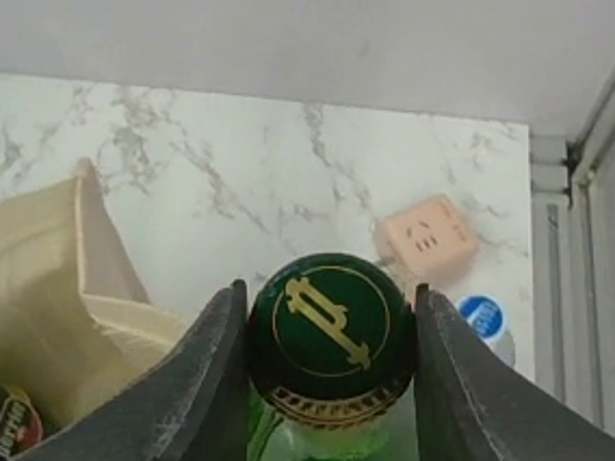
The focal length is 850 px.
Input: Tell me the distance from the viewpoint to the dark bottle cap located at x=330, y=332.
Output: 13 cm from the camera.
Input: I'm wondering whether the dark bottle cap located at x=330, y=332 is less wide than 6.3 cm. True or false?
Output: true
